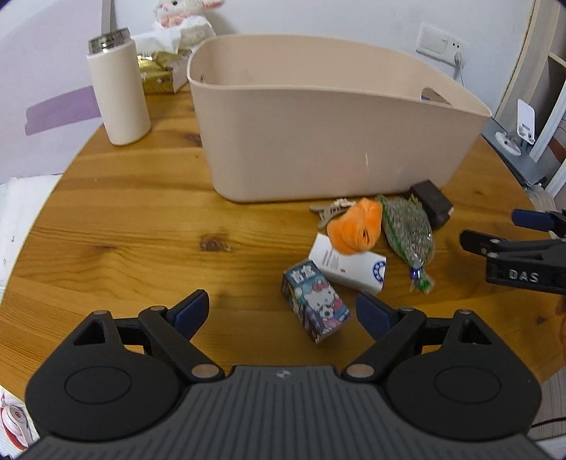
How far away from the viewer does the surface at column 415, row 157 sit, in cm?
21.0 centimeters
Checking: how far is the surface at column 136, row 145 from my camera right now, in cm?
29.3 centimeters
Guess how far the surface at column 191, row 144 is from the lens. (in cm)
29.5 centimeters
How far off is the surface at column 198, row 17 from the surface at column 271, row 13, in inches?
7.1 inches
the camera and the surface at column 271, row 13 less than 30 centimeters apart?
no
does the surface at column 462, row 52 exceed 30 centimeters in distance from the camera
yes
